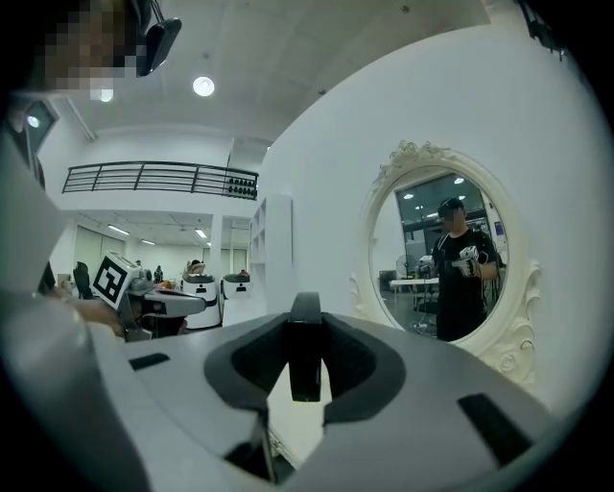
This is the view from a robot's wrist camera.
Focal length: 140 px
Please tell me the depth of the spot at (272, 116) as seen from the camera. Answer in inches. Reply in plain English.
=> The spot at (272, 116) appears at a camera distance of 137.6 inches.
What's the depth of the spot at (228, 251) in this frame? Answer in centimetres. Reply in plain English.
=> Measured from the camera, the spot at (228, 251) is 512.3 centimetres away.
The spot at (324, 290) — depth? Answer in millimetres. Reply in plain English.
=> The range from the camera to the spot at (324, 290) is 875 millimetres.
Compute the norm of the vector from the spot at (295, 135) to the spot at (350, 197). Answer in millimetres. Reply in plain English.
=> A straight line from the spot at (295, 135) to the spot at (350, 197) would be 1341 millimetres long.
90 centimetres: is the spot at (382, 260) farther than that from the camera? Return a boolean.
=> false
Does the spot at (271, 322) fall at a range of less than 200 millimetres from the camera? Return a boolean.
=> true
